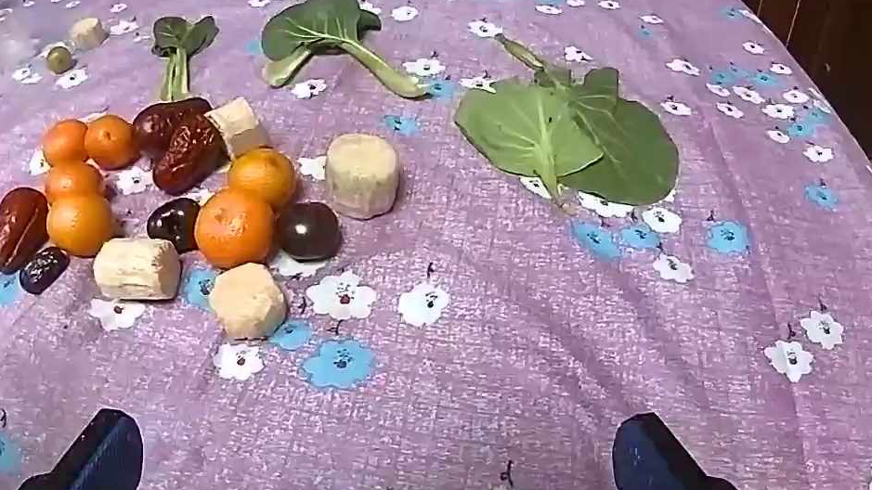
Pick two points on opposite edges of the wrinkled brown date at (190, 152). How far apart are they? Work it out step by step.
Physical size ≈ 4.4 cm
Opposite edges: (157, 186), (216, 128)
Size in the image = √((216 − 157)² + (186 − 128)²) = 83 px
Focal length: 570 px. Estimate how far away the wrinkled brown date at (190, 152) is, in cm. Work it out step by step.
Depth = focal length × physical size / size in the image = 570 × 4.4 / 83 = 30.2 cm
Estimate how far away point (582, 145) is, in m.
0.30
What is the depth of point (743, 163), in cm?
30.0
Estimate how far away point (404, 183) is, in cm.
29.1
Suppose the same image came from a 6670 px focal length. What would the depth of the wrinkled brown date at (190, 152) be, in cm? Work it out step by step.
Depth = focal length × physical size / size in the image = 6670 × 4.4 / 83 = 353.6 cm
